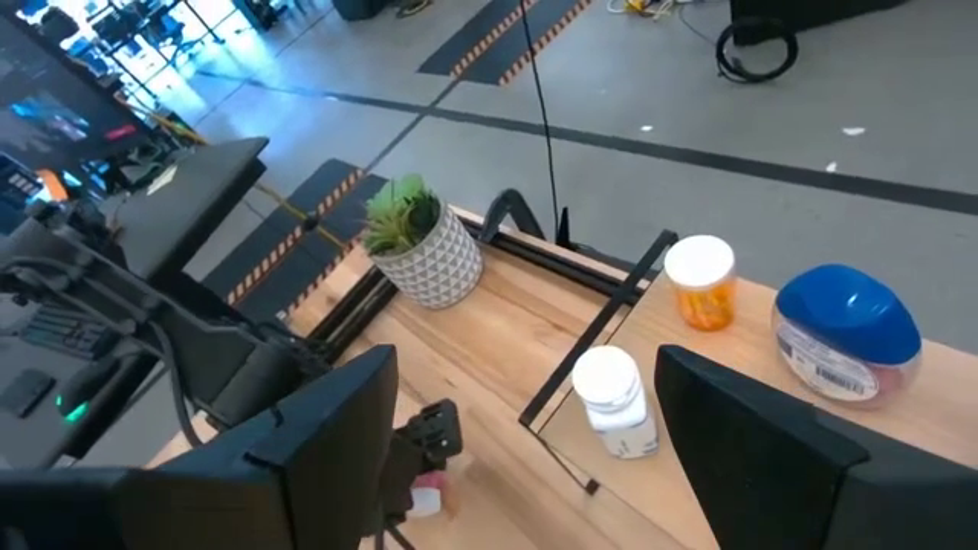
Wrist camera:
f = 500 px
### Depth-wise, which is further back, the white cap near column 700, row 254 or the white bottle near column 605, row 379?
the white cap

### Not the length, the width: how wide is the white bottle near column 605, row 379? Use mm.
roughly 39 millimeters

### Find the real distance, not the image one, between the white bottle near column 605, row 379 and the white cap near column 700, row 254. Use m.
roughly 0.122 meters

